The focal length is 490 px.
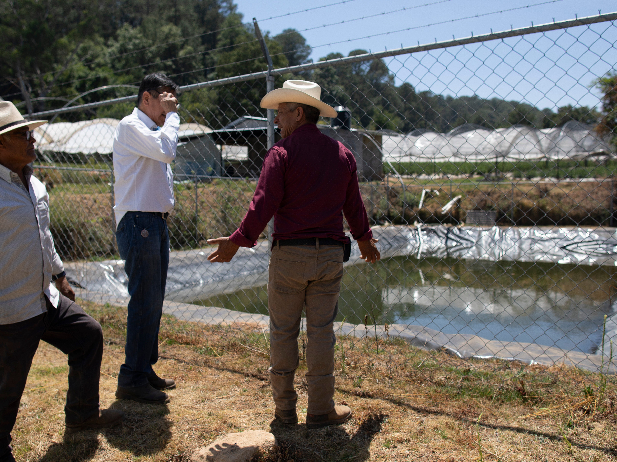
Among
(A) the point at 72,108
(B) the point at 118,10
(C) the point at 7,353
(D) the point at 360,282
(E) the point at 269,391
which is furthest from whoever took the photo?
(B) the point at 118,10

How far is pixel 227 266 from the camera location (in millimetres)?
10316

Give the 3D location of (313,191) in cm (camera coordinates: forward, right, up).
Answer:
(250, 2, 20)

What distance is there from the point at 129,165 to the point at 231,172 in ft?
42.4

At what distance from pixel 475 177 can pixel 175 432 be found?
23558 mm

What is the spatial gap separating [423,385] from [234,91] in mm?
8227

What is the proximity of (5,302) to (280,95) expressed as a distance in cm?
167

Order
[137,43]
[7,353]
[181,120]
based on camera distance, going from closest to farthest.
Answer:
[7,353] → [181,120] → [137,43]

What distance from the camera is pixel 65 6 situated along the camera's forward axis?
45.6 m

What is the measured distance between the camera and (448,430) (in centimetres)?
268

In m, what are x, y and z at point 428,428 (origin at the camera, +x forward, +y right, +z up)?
(2.70, 0.65, -1.09)

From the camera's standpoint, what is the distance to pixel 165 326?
4.55m

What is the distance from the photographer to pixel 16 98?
147ft

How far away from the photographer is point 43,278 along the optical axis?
2.36 meters

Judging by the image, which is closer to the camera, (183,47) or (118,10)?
(183,47)

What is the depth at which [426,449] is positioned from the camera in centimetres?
248

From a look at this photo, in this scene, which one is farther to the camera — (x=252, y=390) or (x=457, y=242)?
(x=457, y=242)

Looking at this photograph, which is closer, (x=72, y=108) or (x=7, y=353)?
(x=7, y=353)

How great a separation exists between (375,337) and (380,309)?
382 cm

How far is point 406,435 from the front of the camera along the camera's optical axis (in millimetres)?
2641

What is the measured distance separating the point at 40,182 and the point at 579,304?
9.52 metres

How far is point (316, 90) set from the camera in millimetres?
2594

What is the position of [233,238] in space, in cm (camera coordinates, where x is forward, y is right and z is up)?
(244, -38, -4)
